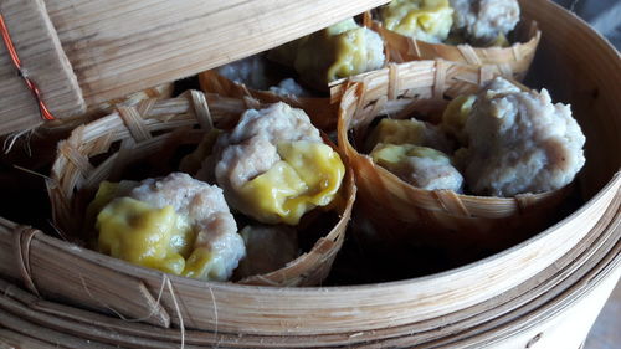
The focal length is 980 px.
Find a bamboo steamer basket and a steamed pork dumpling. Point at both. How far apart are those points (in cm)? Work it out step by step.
Bamboo steamer basket: pixel (160, 145), depth ≈ 32.8 cm
Steamed pork dumpling: pixel (172, 227), depth ≈ 27.8 cm
Gap in the image plane ≈ 2.7 cm
Depth gap = 32.8 − 27.8 = 5.0 cm
Total distance = √(gap in the image plane² + depth gap²) = √(2.7² + 5.0²) = 5.7 cm
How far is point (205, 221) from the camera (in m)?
0.28
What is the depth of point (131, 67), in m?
0.26
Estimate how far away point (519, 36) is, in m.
0.40
